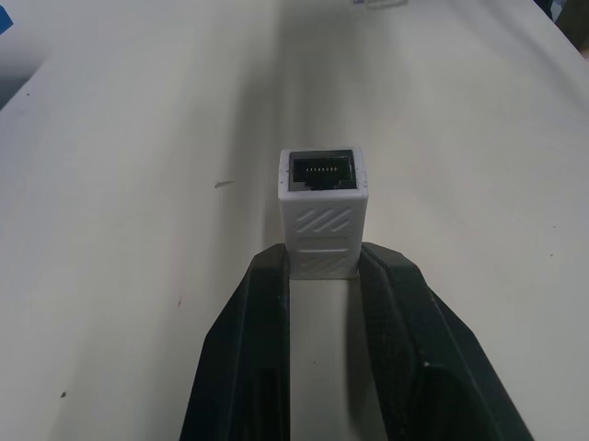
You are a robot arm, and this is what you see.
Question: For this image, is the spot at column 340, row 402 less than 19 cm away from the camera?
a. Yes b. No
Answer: a

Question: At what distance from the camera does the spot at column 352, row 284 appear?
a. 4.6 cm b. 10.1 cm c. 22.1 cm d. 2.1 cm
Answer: b

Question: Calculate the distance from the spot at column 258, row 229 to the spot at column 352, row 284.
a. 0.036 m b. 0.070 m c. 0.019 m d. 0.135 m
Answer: a

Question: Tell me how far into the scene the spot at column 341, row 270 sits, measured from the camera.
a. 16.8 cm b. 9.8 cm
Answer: b

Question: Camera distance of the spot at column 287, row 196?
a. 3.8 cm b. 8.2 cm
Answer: b

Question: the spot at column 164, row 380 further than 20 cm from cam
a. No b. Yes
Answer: a

